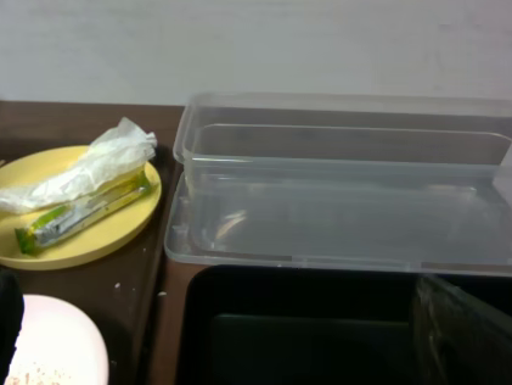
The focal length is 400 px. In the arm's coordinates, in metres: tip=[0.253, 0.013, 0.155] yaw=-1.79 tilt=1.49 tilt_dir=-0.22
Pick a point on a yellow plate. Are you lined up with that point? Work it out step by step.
Yellow plate: pixel (110, 233)
Going straight down, the gripper lands: below the image
Gap right in the image ≈ -0.097 m
Gap up in the image ≈ 0.215 m
Image right, in the arm's axes = (cos(yaw), sin(yaw)) = (cos(-1.79), sin(-1.79)) = (-0.217, -0.976)
Image up, in the arm's axes = (-sin(yaw), cos(yaw)) = (0.976, -0.217)
Move = gap right · image right + gap up · image up = -0.097 · (-0.217, -0.976) + 0.215 · (0.976, -0.217) = (0.231, 0.048) m
New position = tip + move = (0.253, 0.013) + (0.231, 0.048) = (0.484, 0.061) m
Length of the move = √(0.231² + 0.048²) = 0.236 m
Lined up (within 0.02 m)? 0.236 ≥ 0.02, so no
